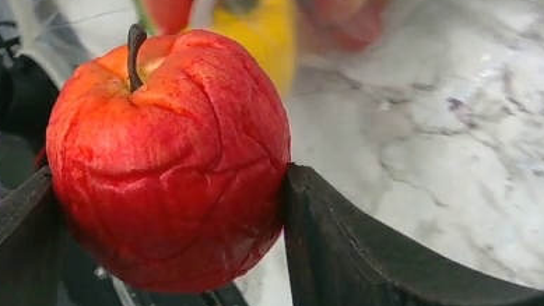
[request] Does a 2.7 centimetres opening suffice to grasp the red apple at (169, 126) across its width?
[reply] No.
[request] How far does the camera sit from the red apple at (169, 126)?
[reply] 11.8 centimetres.
